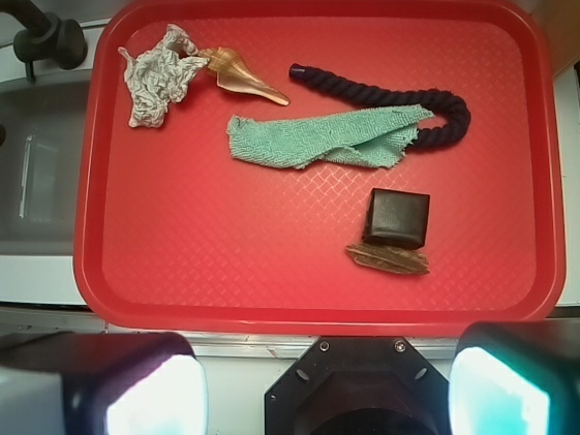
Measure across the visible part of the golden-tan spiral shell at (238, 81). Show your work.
Physical size ≈ 2.7 cm
Edges: (230, 91), (249, 69)
Apparent size = √((249 - 230)² + (91 - 69)²) = 29 px
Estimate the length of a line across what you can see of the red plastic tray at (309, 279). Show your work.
Physical size ≈ 43.4 cm
Edges: (83, 154), (559, 168)
Apparent size = √((559 - 83)² + (168 - 154)²) = 476 px
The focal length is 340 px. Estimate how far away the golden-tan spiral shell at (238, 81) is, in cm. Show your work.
Depth = focal length · physical size / apparent size = 340 · 2.7 / 29 = 31.7 cm
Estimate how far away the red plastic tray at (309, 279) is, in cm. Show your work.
Depth = focal length · physical size / apparent size = 340 · 43.4 / 476 = 31.0 cm
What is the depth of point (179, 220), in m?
0.310
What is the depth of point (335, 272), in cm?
30.3
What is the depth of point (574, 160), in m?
0.316
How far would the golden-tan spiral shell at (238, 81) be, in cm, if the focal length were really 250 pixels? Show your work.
Depth = focal length · physical size / apparent size = 250 · 2.7 / 29 = 23.3 cm
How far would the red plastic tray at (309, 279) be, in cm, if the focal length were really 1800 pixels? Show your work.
Depth = focal length · physical size / apparent size = 1800 · 43.4 / 476 = 164.1 cm
